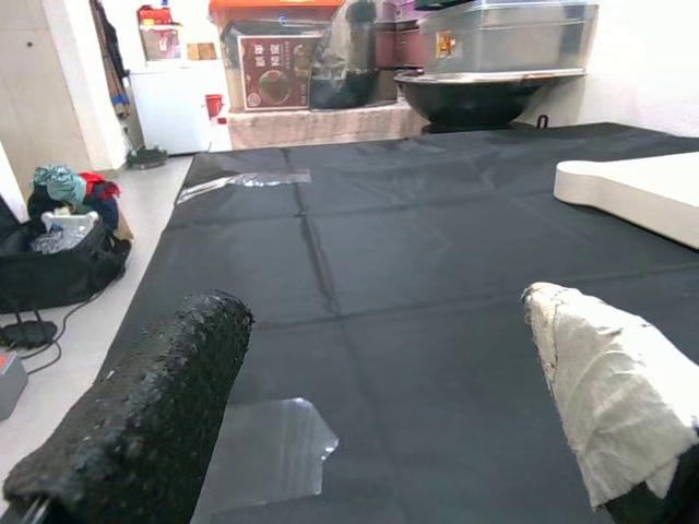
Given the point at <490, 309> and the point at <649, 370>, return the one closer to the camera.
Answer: the point at <649, 370>
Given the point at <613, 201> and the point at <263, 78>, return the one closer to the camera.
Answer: the point at <613, 201>
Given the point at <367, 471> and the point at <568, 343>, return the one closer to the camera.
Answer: the point at <568, 343>
